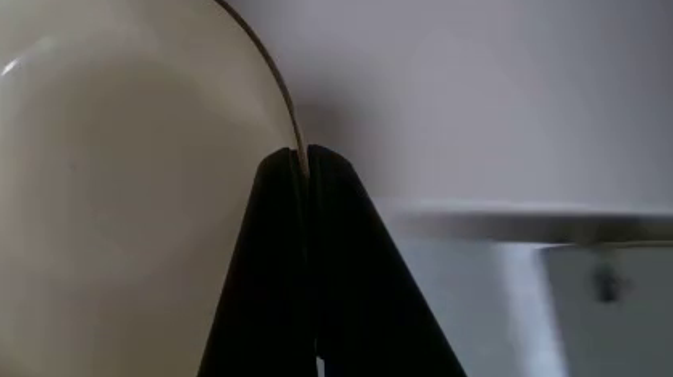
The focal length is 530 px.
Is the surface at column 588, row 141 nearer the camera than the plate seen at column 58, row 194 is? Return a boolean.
False
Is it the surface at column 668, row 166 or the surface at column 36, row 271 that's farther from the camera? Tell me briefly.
It's the surface at column 668, row 166.
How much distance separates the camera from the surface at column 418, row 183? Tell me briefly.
Roughly 198 millimeters.
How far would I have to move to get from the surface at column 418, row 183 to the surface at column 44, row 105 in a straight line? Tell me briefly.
Just about 132 millimeters.
